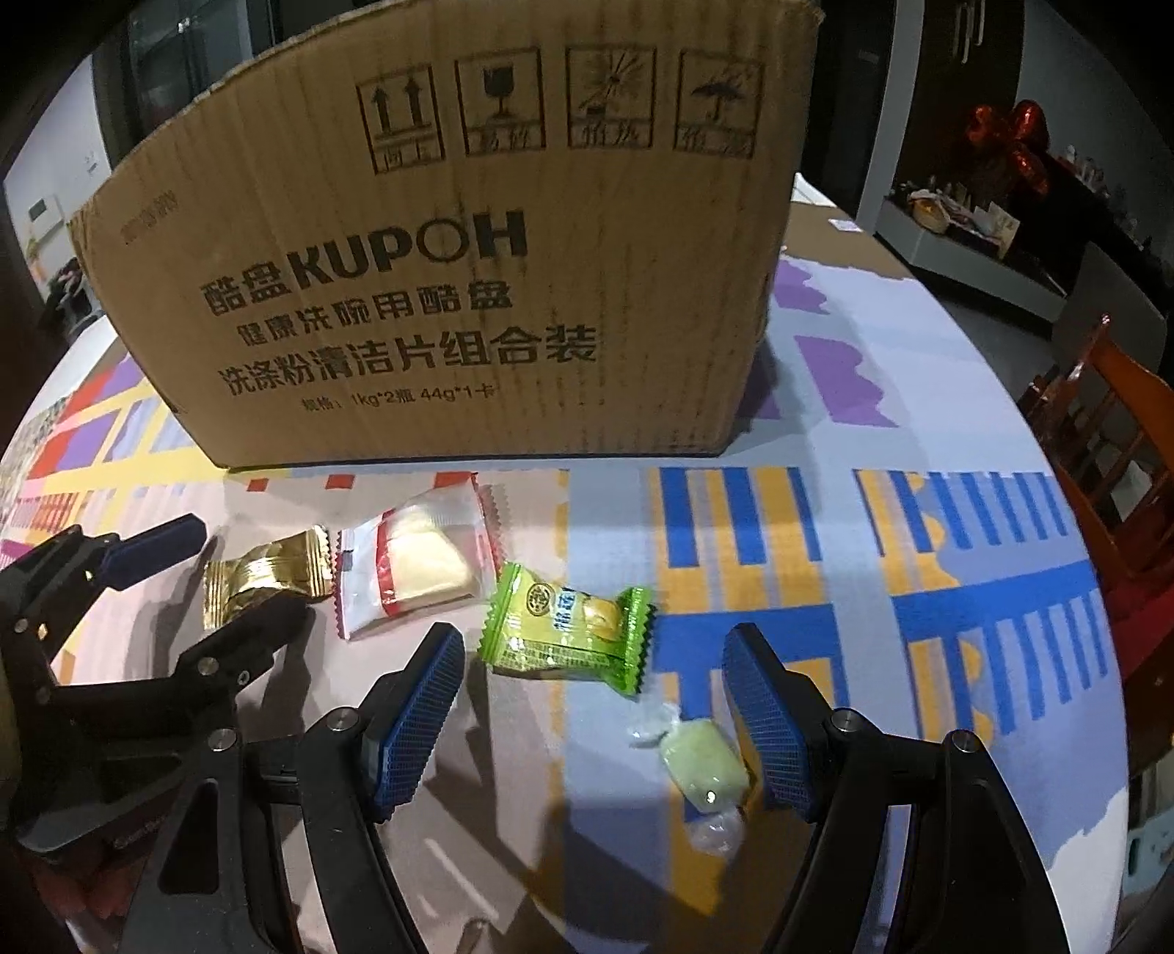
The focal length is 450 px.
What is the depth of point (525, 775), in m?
0.108
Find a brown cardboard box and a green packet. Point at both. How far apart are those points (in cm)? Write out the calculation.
Brown cardboard box: at (438, 227), depth ≈ 8.5 cm
Green packet: at (540, 627), depth ≈ 12.0 cm
Difference across the image ≈ 9.9 cm
Depth difference = 12.0 − 8.5 = 3.5 cm
Straight-line distance = √(difference across the image² + depth difference²) = √(9.9² + 3.5²) = 10.5 cm
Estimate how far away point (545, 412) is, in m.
0.142
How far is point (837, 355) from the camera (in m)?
0.200
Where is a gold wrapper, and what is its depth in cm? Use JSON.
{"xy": [295, 564], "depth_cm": 13.7}
